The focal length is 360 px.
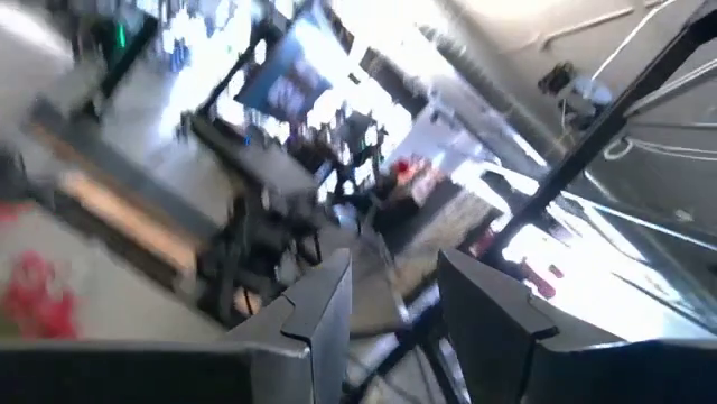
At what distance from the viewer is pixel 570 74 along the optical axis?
3.521 meters

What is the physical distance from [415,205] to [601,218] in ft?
7.060

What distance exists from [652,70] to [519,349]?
0.708m

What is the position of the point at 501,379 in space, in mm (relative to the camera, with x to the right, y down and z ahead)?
(27, 34, 70)

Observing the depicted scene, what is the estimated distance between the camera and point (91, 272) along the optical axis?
50.9 cm

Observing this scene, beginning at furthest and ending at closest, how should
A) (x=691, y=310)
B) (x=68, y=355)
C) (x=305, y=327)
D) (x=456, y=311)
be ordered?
1. (x=691, y=310)
2. (x=456, y=311)
3. (x=305, y=327)
4. (x=68, y=355)

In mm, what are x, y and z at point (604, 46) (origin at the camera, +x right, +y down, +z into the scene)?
(2114, -1379, 3122)

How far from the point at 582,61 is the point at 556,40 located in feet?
1.004

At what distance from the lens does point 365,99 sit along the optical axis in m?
3.902

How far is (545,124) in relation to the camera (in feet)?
12.898

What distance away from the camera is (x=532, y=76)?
385.7 cm

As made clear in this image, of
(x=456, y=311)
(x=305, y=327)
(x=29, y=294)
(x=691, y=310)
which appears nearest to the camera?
(x=305, y=327)

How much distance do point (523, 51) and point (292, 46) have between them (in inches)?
121.97

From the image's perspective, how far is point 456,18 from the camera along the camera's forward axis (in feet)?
12.698

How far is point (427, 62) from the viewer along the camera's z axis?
13.022ft

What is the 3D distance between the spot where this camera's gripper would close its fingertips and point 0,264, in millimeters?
622

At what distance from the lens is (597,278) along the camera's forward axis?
400.1cm

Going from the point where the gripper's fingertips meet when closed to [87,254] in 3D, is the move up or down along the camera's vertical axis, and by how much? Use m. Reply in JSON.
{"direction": "down", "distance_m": 0.052}

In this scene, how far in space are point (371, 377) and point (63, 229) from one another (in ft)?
2.118

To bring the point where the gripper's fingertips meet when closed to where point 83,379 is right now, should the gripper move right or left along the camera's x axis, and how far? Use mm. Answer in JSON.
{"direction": "left", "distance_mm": 38}

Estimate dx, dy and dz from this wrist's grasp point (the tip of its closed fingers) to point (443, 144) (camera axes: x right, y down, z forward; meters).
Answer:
(0.911, -0.708, 3.985)

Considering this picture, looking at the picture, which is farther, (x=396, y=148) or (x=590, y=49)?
(x=396, y=148)

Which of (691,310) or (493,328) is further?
(691,310)

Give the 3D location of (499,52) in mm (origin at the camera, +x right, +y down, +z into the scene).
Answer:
(1489, -1654, 3900)

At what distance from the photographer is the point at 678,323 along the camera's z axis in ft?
12.294

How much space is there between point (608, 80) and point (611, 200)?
1260mm

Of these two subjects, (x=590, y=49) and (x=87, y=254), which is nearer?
(x=87, y=254)
